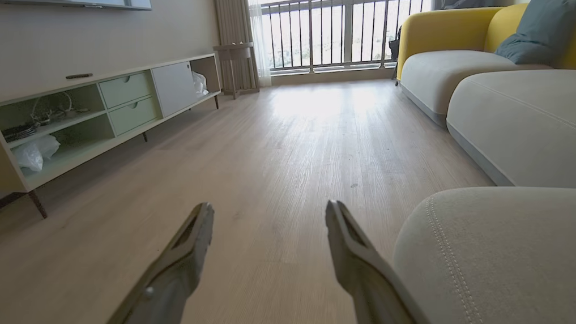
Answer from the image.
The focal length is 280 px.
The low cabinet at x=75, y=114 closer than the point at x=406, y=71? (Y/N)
Y.

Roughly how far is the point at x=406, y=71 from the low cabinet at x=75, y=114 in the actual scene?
2.34 m.

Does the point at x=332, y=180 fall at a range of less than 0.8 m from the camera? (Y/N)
N.

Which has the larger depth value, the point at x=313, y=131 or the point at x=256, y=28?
The point at x=256, y=28.

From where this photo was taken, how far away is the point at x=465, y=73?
1.51 m.

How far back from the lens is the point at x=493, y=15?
2.21 m.

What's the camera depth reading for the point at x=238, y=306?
0.68 m.

